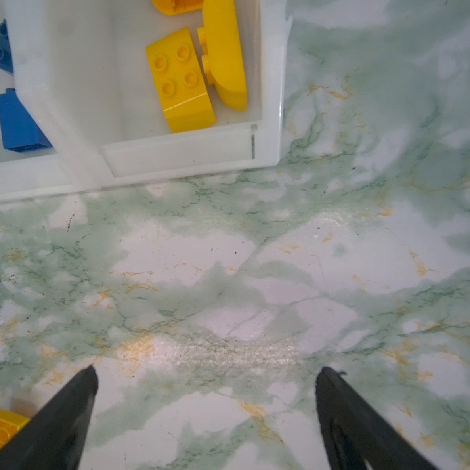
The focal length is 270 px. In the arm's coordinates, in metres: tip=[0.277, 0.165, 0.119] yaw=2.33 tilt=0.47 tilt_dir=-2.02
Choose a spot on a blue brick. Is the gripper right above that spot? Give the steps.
Blue brick: at (22, 134)
Spot straight below the gripper: (225, 297)
Offset right in the picture ≈ -0.151 m
Offset up in the picture ≈ 0.117 m
Picture right, in the arm's axes = (cos(yaw), sin(yaw)) = (cos(2.33), sin(2.33)) = (-0.688, 0.725)
Picture up, in the arm's axes = (-sin(yaw), cos(yaw)) = (-0.725, -0.688)
Move = offset right * picture right + offset up * picture up = -0.151 * (-0.688, 0.725) + 0.117 * (-0.725, -0.688) = (0.019, -0.190) m
Goal = tip + move = (0.277, 0.165) + (0.019, -0.190) = (0.296, -0.025) m
Length of the move = sqrt(0.019^2 + (-0.190)^2) = 0.191 m
Lined up (within 0.02 m)? 0.191 >= 0.02, so no
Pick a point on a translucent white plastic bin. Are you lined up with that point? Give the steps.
Translucent white plastic bin: at (86, 90)
Spot straight below the gripper: (225, 297)
Offset right in the picture ≈ -0.078 m
Offset up in the picture ≈ 0.127 m
Picture right, in the arm's axes = (cos(yaw), sin(yaw)) = (cos(2.33), sin(2.33)) = (-0.688, 0.725)
Picture up, in the arm's axes = (-sin(yaw), cos(yaw)) = (-0.725, -0.688)
Move = offset right * picture right + offset up * picture up = -0.078 * (-0.688, 0.725) + 0.127 * (-0.725, -0.688) = (-0.038, -0.144) m
Goal = tip + move = (0.277, 0.165) + (-0.038, -0.144) = (0.239, 0.021) m
Length of the move = sqrt((-0.038)^2 + (-0.144)^2) = 0.149 m
Lined up (within 0.02 m)? 0.149 >= 0.02, so no
